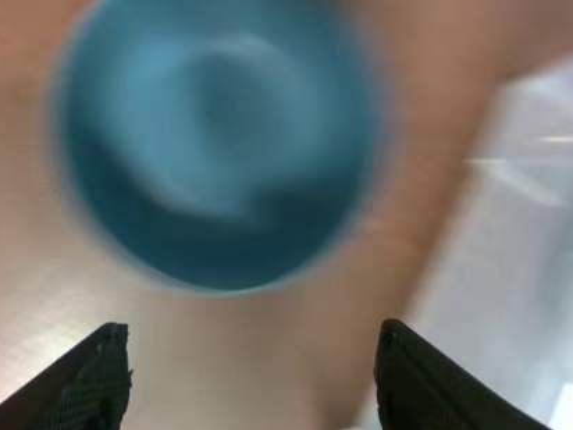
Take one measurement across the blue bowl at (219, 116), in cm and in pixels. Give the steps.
Actual size ≈ 17.8 cm
Edges: (67, 50), (366, 193)
Size in pixels = √((366 - 67)² + (193 - 50)²) = 331 px
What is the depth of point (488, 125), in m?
0.323
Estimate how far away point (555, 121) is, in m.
0.331
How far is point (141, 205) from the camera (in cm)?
26.9
